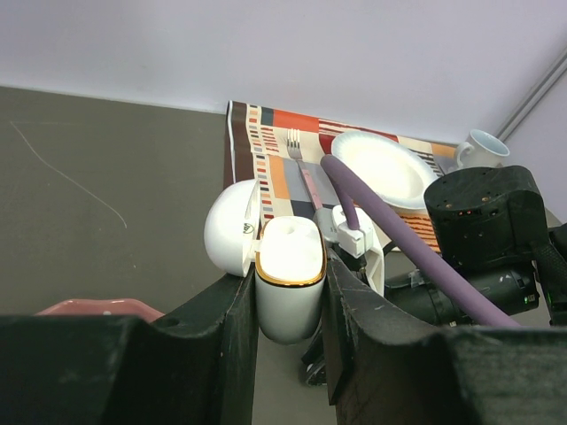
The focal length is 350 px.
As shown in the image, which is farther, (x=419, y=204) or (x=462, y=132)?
(x=462, y=132)

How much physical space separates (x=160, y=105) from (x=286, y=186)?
27.8cm

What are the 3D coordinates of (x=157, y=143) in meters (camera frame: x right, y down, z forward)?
(-0.197, -0.104, 0.520)

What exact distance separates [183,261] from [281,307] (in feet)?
1.019

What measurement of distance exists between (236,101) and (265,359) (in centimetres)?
46.1

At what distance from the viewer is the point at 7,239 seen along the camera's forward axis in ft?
1.132

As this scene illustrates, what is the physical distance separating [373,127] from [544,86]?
440 mm

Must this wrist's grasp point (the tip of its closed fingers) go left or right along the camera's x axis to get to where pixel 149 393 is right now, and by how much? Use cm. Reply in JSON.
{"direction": "left", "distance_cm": 1.6}

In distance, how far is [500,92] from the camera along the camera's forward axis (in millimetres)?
836

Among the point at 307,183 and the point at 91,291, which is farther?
the point at 307,183

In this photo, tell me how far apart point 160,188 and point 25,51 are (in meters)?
0.304

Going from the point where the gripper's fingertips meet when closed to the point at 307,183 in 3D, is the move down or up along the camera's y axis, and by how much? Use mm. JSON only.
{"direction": "up", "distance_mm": 66}

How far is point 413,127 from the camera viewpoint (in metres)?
0.840

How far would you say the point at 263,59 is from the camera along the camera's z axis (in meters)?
0.617

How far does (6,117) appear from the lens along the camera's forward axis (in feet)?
1.522

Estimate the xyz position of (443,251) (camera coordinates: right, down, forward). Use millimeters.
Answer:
(115, 28, 255)

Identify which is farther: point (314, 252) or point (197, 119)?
point (197, 119)

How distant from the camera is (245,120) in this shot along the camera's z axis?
0.630m

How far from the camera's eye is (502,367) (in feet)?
0.105

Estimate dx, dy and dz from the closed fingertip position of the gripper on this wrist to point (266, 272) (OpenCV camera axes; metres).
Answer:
(-0.008, -0.001, -0.045)

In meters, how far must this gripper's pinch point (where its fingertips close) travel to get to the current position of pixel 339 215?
0.116

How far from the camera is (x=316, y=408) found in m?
0.324

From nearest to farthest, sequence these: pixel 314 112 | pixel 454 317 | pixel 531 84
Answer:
1. pixel 454 317
2. pixel 314 112
3. pixel 531 84

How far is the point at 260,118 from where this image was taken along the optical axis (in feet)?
2.102

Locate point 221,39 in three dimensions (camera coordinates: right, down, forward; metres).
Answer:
(-0.110, -0.289, 0.572)

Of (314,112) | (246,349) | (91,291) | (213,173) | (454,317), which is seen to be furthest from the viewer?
(314,112)

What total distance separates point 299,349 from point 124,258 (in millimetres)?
210
